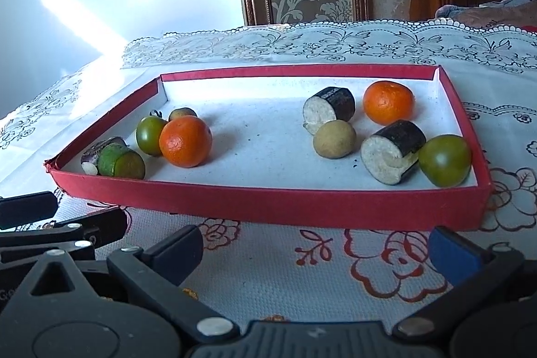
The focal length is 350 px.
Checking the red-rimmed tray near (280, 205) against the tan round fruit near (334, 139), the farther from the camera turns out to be the tan round fruit.
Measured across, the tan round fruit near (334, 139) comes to 3.2 centimeters.
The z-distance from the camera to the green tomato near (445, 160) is 20.4 centimeters.
